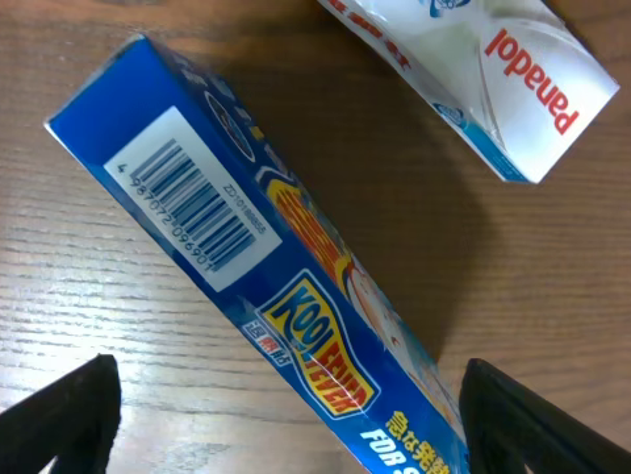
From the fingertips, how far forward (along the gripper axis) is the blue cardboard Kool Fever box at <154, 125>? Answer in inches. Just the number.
0.4

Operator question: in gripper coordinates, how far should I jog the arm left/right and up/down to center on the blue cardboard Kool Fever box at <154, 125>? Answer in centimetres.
left: 2.6 / up: 5.6

